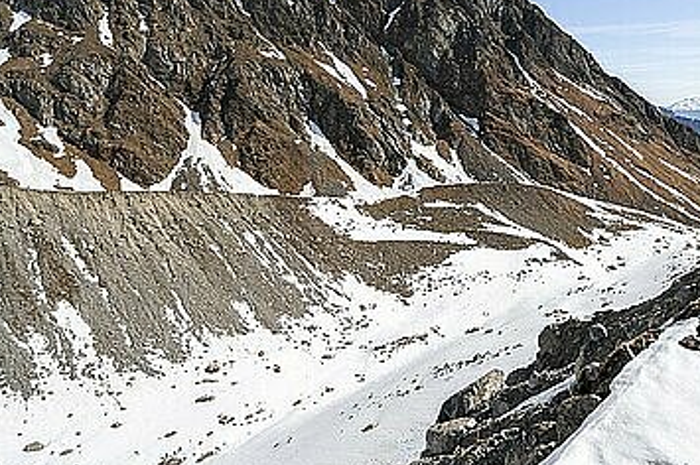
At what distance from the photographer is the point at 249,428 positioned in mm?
34223

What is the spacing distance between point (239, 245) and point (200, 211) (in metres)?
5.08

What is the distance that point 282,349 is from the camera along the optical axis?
149 feet

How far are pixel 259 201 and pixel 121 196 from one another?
13.7 meters

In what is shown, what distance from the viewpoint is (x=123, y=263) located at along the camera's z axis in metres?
49.4

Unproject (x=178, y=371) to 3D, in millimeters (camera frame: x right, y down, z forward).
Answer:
(-9934, 8214, 41525)

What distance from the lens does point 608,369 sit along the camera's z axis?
35.2 feet

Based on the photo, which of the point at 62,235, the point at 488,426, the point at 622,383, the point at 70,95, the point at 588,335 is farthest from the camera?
the point at 70,95

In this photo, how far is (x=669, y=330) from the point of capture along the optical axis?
11.3 m

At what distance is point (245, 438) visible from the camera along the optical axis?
32931 millimetres

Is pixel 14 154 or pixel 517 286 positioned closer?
pixel 517 286

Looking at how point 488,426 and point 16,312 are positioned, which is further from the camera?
point 16,312

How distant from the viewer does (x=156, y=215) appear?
56.6 metres

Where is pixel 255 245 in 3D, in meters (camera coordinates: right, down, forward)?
(-7.79, 1.11, 58.80)

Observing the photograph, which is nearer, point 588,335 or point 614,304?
point 588,335

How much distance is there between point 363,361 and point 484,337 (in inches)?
303

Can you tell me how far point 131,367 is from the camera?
134 ft

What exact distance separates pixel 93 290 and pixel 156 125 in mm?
40835

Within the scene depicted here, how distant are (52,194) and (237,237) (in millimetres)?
13982

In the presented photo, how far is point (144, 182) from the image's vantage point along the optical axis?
7525 centimetres

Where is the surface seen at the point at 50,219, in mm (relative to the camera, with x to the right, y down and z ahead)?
(-20851, -873, 50920)

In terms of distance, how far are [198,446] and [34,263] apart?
20.7 metres

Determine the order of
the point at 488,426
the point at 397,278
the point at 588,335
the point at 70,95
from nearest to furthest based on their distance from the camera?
1. the point at 488,426
2. the point at 588,335
3. the point at 397,278
4. the point at 70,95
